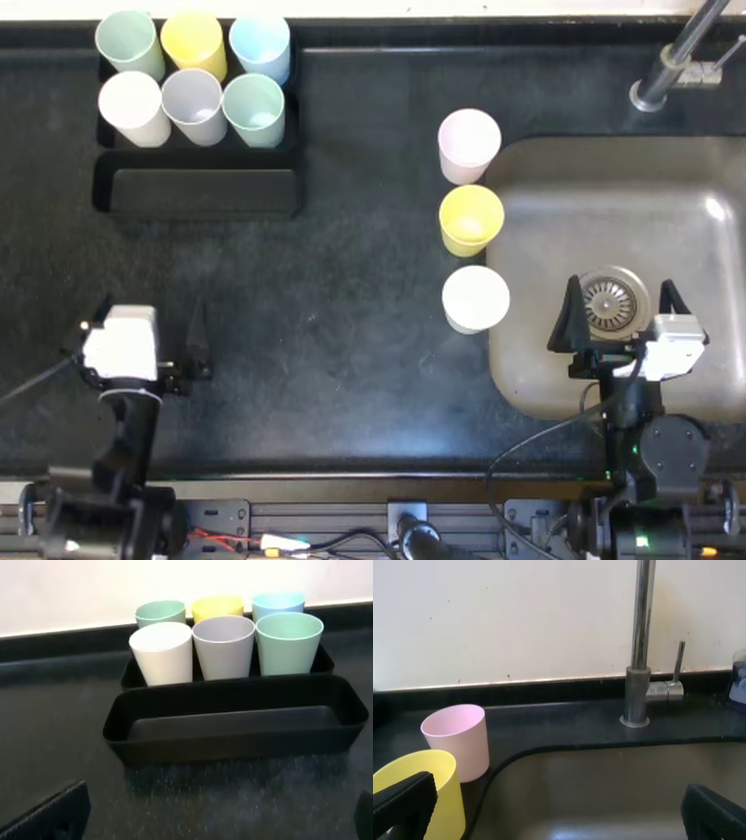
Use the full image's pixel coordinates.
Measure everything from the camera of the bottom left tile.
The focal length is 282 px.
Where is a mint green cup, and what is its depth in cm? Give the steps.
Pixel: (289, 639)
Endpoints: (258, 644), (320, 641)
Size in the image = √((320 − 258)² + (644 − 641)²) = 62 px
True size ≈ 6.5 cm
Distance from the camera = focal length × true size ÷ size in the image = 282 × 6.5 ÷ 62 = 29.6 cm
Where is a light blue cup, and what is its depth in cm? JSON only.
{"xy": [277, 600], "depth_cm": 40.6}
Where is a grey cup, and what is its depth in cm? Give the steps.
Pixel: (225, 644)
Endpoints: (196, 649), (252, 645)
Size in the image = √((252 − 196)² + (649 − 645)²) = 56 px
True size ≈ 6.5 cm
Distance from the camera = focal length × true size ÷ size in the image = 282 × 6.5 ÷ 56 = 32.7 cm
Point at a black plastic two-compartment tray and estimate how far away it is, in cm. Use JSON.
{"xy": [235, 734], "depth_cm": 25.8}
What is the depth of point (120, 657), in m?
0.48
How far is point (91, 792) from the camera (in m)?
0.28
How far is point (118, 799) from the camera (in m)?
0.27
